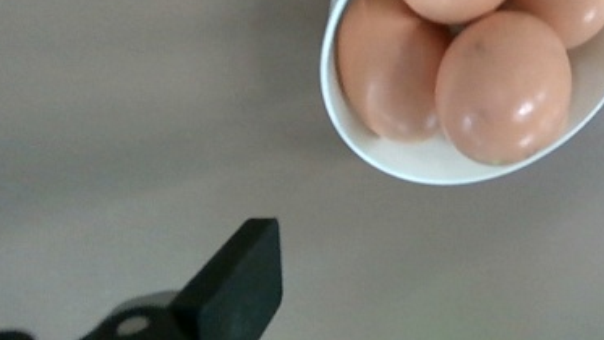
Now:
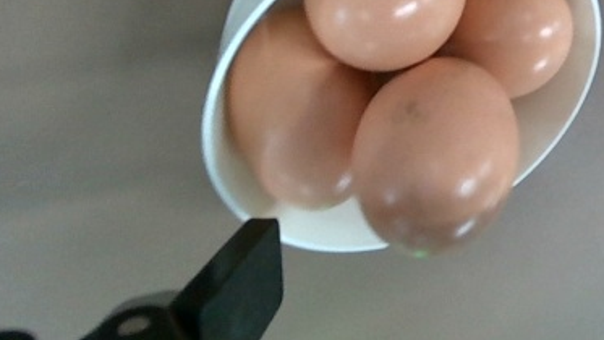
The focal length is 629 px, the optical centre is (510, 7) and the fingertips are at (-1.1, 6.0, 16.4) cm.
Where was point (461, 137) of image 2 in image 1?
[519, 65]
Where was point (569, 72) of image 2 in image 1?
out of view
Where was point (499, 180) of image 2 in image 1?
[554, 105]
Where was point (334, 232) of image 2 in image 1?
[429, 164]
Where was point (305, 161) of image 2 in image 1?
[399, 102]
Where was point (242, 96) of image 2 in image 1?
[347, 51]
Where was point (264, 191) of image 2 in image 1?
[370, 129]
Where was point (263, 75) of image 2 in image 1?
[362, 33]
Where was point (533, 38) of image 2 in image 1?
out of view
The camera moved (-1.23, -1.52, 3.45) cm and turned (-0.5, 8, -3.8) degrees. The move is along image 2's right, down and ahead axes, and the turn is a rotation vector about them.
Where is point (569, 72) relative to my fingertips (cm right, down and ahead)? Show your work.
Same point in image 1: out of view, so can't triangulate
Depth ~ 20.8 cm
Right of the camera = (x - centre x) * depth / focal length = (569 - 510) * 20.8 / 629 = 2.0 cm
Down from the camera = (y - centre y) * depth / focal length = (72 - 7) * 20.8 / 629 = 2.1 cm
From the fingertips = (right, down, depth) - fingertips = (2.0, 2.1, 20.8) - (-1.1, 6.0, 16.4) = (3.1, -3.9, 4.4) cm
Between the fingers? no
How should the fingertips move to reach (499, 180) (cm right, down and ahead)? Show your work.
Same point in image 1: (554, 105)
Lens distortion: small
Without the rotation = (554, 105) rotated by (0.5, -8, 3.8) degrees = (460, 99)
Disparity in y = 99 - 180 = -81 px
Pixels from centre = 99 - 7 = 92 px
Depth = (focal length * move down - pixels from centre * move ahead) / disparity = (629 * (-1.52) - 92 * 3.45) / (-81) = (-956.08 - 317.4) / (-81) = -1273.48 / (-81) = 15.7 cm
Right of the camera = (x - centre x) * depth / focal length = (499 - 510) * 15.7 / 629 = -0.3 cm
Down from the camera = (y - centre y) * depth / focal length = (180 - 7) * 15.7 / 629 = 4.3 cm
From the fingertips = (right, down, depth) - fingertips = (-0.3, 4.3, 15.7) - (-1.1, 6.0, 16.4) = (0.8, -1.7, -0.7) cm
Between the fingers? maybe
